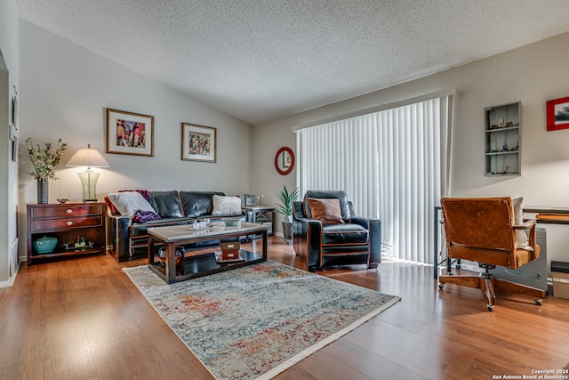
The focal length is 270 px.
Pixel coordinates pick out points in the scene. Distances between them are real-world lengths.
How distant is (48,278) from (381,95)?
471 cm

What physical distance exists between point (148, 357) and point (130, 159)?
3.89 metres

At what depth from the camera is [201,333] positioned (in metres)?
1.80

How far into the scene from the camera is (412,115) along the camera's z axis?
12.0 ft

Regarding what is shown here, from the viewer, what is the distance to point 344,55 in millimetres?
3281

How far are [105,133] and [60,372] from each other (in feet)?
12.8

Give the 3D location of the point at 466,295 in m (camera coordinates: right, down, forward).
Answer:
(1.65, 0.96, 2.48)

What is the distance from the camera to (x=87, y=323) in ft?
6.36

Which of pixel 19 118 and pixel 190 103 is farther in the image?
pixel 190 103

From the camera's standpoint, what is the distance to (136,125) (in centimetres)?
466

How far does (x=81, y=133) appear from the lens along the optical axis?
4156mm

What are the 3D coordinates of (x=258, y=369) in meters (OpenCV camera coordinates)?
(-0.14, 0.94, 1.43)

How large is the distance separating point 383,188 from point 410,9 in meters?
2.21

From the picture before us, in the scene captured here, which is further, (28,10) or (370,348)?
(28,10)

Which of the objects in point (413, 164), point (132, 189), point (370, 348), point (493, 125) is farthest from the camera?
point (132, 189)

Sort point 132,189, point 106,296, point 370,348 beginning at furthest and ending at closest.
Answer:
point 132,189 → point 106,296 → point 370,348

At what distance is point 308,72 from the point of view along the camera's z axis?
3785 millimetres

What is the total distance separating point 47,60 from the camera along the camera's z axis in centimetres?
387

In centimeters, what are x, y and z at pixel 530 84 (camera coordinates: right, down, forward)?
(253, -109, 280)

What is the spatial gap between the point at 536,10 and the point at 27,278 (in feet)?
18.3

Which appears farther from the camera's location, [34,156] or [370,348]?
[34,156]

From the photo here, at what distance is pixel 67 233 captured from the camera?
13.2ft

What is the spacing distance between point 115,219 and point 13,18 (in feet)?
8.49
